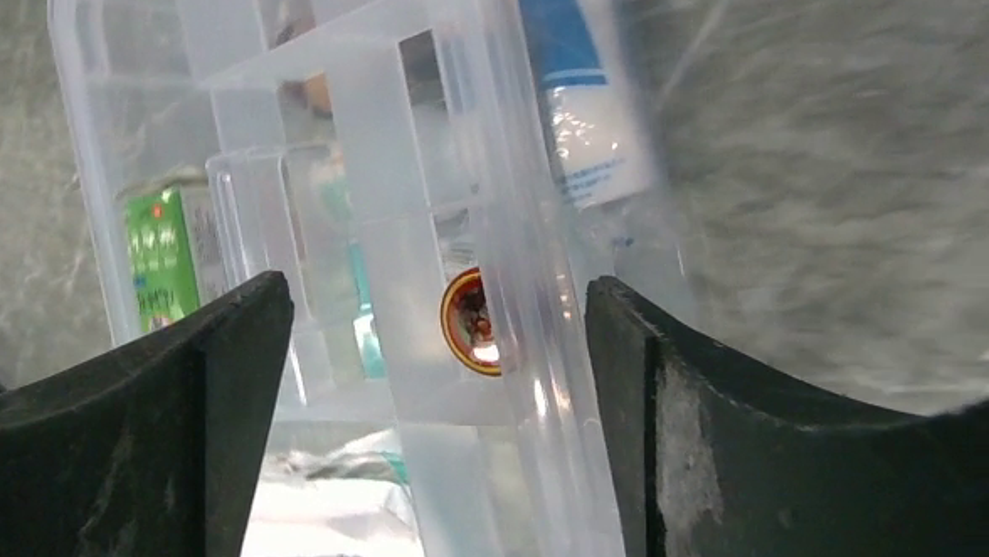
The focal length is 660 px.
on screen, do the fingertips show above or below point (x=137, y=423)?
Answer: above
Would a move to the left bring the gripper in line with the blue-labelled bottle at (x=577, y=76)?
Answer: nope
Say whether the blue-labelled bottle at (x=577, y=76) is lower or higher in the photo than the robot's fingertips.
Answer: higher
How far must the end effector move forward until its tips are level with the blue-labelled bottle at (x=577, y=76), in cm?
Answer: 6.8 cm
